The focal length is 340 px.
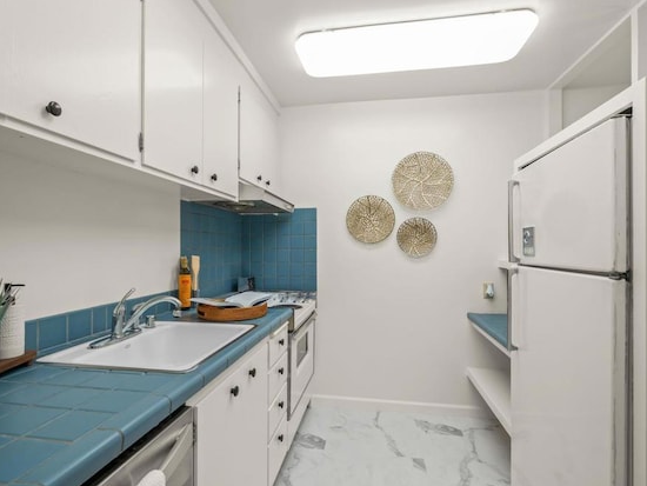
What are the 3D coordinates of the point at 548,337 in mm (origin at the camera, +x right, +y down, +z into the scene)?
(845, 354, 1293)

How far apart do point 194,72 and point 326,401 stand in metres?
2.36

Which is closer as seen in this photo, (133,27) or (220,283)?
(133,27)

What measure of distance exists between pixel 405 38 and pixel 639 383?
5.72ft

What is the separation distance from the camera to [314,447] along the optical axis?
210cm

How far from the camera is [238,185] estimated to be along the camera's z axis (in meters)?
1.91

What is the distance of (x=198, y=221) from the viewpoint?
83.0 inches

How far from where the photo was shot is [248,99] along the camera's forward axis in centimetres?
206

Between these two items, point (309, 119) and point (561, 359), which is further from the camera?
point (309, 119)

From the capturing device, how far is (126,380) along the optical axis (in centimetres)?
88

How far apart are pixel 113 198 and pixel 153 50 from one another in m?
0.61

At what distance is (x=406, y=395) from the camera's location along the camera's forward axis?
2554 mm

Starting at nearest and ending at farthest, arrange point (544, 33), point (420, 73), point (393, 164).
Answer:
point (544, 33), point (420, 73), point (393, 164)

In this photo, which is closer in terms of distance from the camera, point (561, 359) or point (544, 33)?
point (561, 359)

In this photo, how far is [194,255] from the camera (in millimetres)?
2008

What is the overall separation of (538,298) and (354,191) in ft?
5.09

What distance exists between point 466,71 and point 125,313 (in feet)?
7.72

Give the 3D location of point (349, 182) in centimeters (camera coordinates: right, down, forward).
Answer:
(20, -47, 266)

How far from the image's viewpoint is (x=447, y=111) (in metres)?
2.54

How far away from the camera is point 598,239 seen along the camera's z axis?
1018 millimetres

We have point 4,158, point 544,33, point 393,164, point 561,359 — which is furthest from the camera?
point 393,164

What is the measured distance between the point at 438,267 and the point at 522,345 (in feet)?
3.48

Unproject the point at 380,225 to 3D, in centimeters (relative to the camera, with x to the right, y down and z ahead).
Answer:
(43, -13, 259)
